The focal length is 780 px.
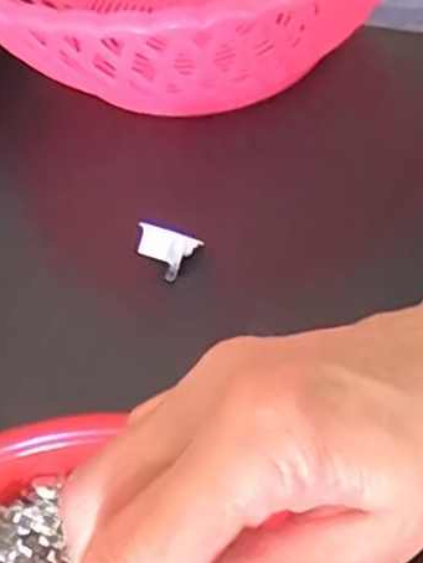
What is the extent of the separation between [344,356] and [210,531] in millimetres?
51

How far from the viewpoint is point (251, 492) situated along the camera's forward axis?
0.533 feet

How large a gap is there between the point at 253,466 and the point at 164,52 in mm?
283

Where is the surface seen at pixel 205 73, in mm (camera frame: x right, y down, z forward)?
(-2, -107, 419)

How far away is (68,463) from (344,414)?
19.5 cm

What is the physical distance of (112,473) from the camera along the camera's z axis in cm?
18.5

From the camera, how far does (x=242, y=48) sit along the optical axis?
40.3 centimetres

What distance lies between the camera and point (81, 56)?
41.3 cm

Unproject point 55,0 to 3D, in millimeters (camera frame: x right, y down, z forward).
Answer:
(-105, -189, 559)

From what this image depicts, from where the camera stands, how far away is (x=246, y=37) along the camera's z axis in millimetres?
393

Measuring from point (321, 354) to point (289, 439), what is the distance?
26 millimetres

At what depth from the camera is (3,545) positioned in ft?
1.049

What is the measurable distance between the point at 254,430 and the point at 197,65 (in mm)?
285

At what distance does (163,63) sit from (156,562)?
0.300m

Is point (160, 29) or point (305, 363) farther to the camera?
point (160, 29)

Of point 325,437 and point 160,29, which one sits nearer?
point 325,437

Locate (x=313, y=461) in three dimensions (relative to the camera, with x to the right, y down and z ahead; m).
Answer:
(0.022, 0.039, 0.165)

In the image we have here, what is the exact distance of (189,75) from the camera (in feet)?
1.373

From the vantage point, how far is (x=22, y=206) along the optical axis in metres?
0.582

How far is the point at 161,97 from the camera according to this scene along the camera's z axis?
1.461ft
